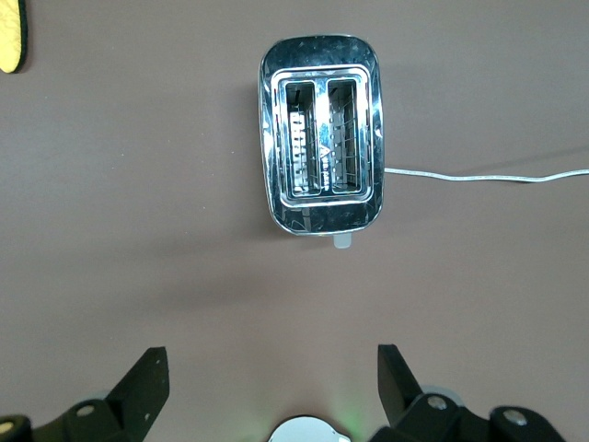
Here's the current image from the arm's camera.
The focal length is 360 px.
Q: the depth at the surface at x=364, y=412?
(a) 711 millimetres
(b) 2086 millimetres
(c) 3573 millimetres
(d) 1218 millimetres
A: a
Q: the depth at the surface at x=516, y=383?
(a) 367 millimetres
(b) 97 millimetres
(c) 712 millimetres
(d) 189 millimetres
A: c
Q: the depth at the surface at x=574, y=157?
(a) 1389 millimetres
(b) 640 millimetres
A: b
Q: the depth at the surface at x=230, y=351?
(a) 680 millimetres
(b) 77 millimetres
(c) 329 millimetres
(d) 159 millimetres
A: a
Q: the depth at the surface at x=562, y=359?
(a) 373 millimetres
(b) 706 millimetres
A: b
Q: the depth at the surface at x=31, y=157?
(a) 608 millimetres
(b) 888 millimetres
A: a
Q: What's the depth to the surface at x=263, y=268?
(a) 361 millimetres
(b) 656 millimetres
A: b
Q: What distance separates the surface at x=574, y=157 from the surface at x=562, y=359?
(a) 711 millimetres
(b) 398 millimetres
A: b
